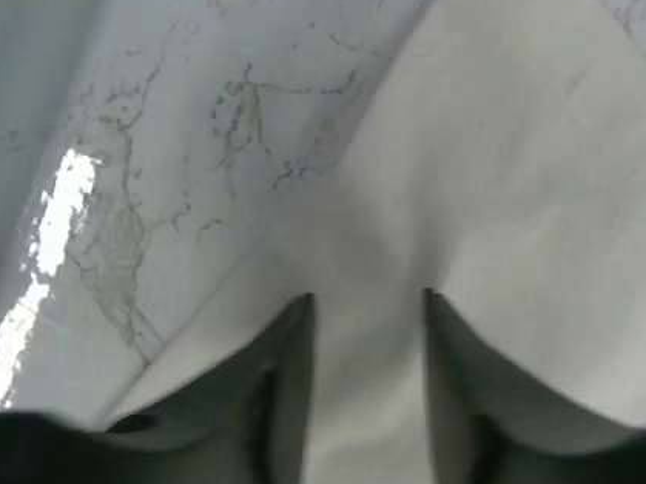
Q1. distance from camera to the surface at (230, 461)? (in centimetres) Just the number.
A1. 7.4

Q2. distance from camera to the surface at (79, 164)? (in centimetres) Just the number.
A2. 13.8

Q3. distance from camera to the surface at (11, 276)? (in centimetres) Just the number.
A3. 14.1

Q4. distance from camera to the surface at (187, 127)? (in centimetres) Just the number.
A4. 14.0

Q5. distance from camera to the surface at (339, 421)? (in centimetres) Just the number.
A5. 16.6

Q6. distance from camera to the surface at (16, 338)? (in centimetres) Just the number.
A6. 14.5

